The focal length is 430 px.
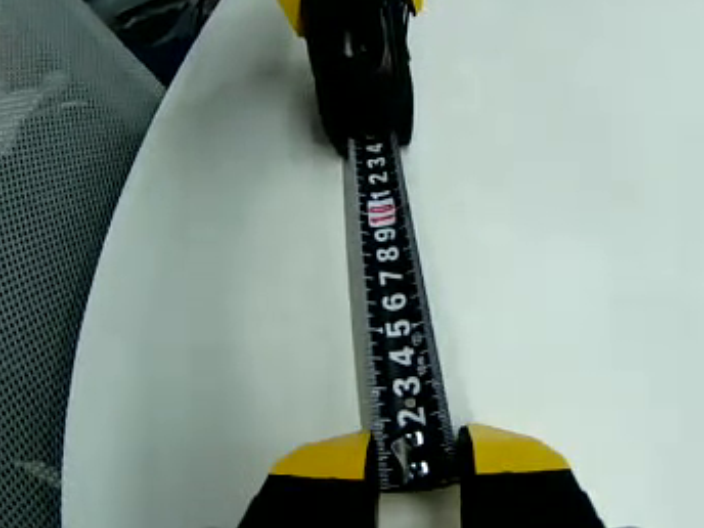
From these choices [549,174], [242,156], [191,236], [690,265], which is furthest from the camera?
[242,156]

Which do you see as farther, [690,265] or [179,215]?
[179,215]

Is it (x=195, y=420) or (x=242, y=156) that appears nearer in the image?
(x=195, y=420)

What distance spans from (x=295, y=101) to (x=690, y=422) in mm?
255

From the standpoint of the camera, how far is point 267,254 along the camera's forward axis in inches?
7.19

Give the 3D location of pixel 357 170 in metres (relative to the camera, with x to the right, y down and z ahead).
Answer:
(0.002, -0.039, 0.179)

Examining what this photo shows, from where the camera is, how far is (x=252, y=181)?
0.693 ft

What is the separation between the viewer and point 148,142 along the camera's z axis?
0.256 m

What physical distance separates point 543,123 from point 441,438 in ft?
0.544

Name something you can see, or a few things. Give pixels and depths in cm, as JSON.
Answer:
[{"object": "blade", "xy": [391, 316], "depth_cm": 13.7}, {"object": "black tape measure case", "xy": [355, 72], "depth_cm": 17.2}]

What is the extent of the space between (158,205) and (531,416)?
202 millimetres

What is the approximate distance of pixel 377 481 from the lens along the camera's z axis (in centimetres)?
10.1

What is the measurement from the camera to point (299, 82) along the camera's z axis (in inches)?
10.18

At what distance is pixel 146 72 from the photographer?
0.288 meters

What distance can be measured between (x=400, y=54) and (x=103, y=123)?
0.212 metres

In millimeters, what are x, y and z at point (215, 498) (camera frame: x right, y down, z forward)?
(-49, 80, 128)

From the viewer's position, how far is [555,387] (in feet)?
0.418

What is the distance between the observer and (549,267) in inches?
6.01
